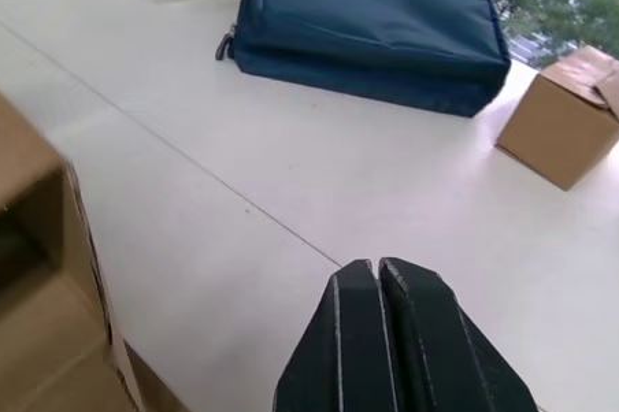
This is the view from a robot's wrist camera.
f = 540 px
Q1. How wide is the box seen at [584, 99] from the gripper's point of view?
A1. 2.8 inches

Q2. Please report the distance between the lens and the box seen at [584, 99].
A2. 14.9 inches

